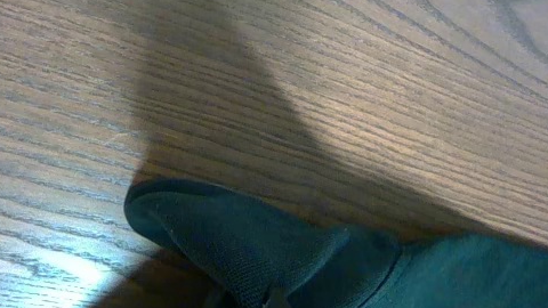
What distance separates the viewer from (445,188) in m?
0.279

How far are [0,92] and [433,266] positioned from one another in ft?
0.930

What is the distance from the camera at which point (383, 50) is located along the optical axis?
25.8cm

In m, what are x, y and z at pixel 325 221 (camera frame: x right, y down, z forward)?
(0.034, 0.045, 0.246)

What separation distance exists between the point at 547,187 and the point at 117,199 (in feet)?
1.079

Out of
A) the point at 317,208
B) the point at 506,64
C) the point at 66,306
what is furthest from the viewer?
the point at 506,64

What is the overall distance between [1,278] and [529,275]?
1.197 ft

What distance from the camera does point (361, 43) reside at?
0.828 ft

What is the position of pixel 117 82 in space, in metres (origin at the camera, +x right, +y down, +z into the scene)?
(-0.087, -0.040, 0.202)

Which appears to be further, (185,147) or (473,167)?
(473,167)

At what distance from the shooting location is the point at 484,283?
11.15 inches

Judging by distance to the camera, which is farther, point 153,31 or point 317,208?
point 317,208

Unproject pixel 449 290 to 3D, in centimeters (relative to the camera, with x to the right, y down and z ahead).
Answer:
(12.6, 9.9, 27.2)

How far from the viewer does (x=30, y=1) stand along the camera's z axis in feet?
0.612

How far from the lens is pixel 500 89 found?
0.293m

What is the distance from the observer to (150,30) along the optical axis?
207 mm

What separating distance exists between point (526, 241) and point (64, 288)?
339 mm

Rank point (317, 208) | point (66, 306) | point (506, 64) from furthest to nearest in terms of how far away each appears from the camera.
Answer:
point (506, 64)
point (317, 208)
point (66, 306)

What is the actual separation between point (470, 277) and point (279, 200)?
0.522ft

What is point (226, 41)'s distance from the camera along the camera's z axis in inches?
8.74

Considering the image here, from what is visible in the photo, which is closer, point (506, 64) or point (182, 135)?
point (182, 135)

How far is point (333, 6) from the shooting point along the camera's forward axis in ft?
0.804

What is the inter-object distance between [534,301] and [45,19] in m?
0.397
